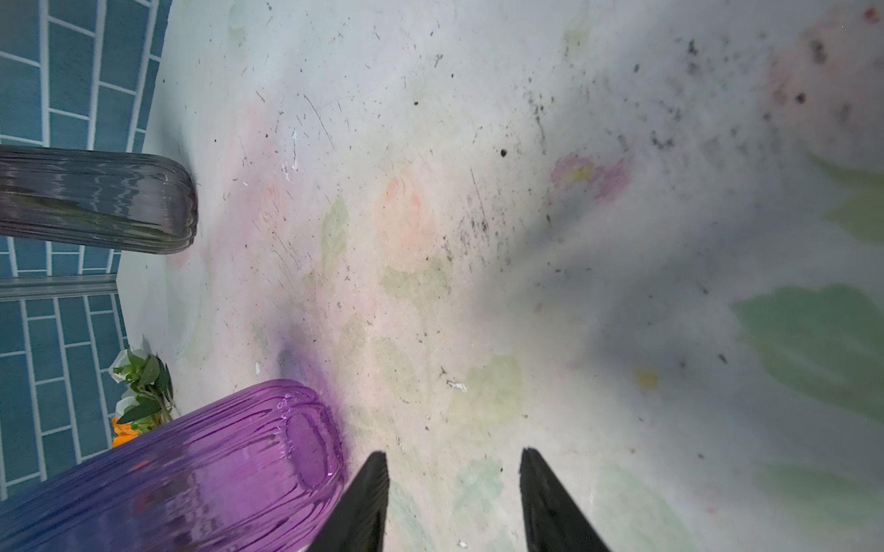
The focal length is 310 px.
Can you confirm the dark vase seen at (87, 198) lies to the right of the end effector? no
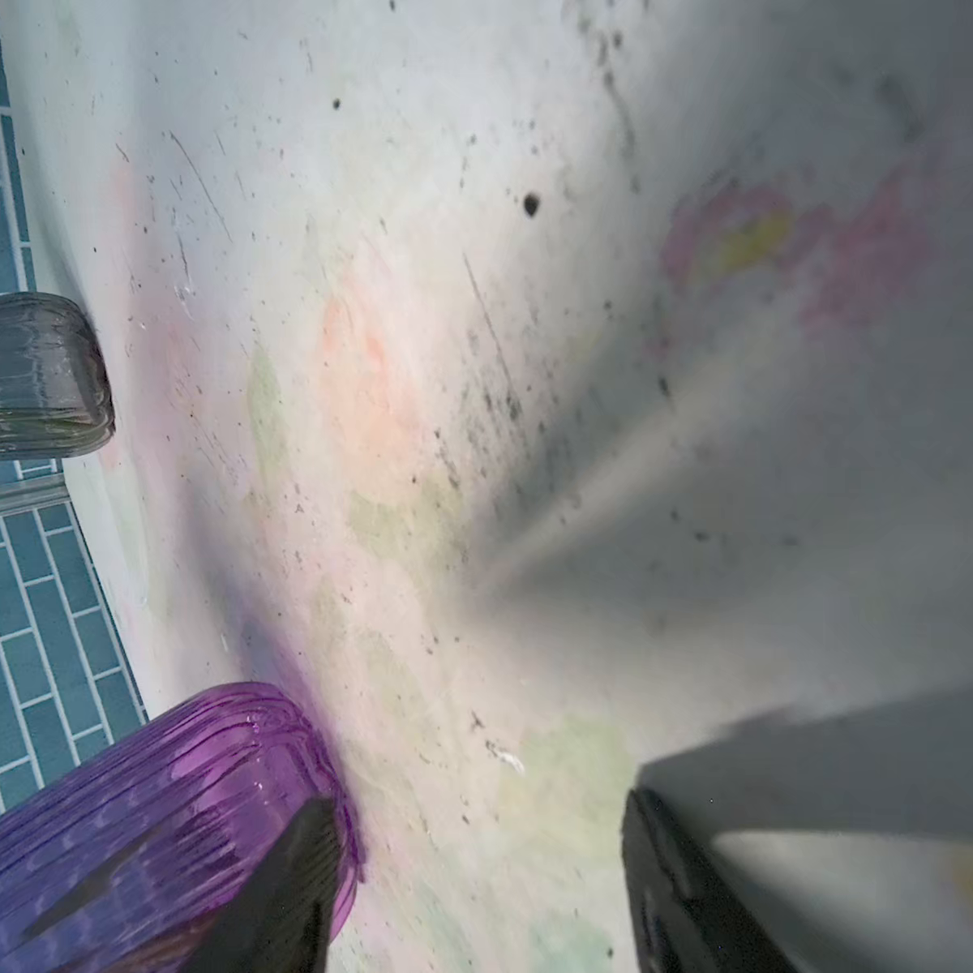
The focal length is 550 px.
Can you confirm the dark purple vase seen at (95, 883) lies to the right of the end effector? no
